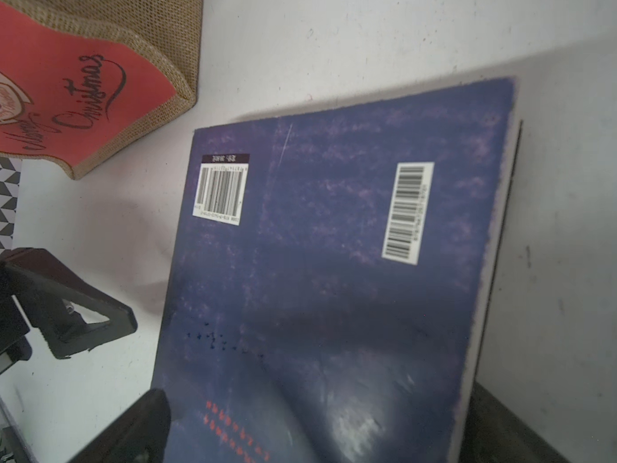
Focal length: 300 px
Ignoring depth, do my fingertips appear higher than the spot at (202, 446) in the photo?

Yes.

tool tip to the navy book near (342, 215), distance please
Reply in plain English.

5.8cm from the fingertips.

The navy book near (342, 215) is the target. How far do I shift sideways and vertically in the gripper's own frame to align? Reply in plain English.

You'd move 1.9cm right and 4.8cm up.

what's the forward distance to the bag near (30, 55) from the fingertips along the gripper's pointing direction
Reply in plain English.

12.9cm more.

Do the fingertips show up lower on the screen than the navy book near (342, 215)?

Yes.

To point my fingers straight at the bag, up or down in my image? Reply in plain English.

The gripper should go up.

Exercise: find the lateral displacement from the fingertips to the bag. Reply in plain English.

14.5cm left, approximately.

